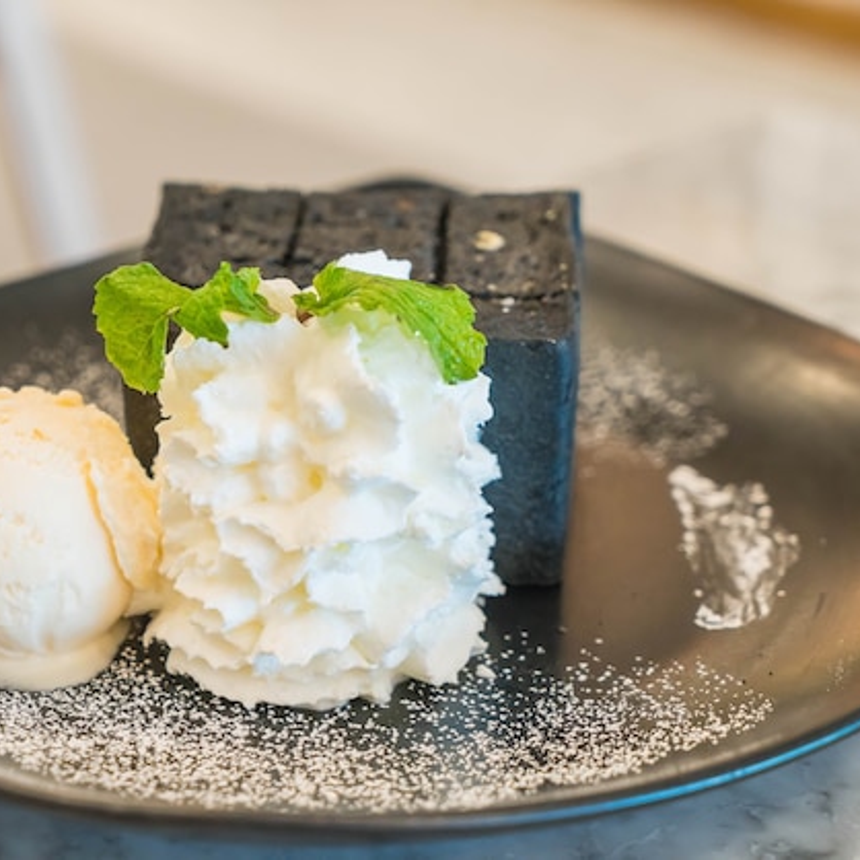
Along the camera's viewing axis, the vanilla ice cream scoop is 46 cm out.
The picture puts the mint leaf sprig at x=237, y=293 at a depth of 44 cm.
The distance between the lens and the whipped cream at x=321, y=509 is 44 cm.
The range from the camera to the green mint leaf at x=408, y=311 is 44 cm.
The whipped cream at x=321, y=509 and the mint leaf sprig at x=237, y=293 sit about 4 cm from each other.
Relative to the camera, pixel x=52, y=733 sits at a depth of 44 cm.
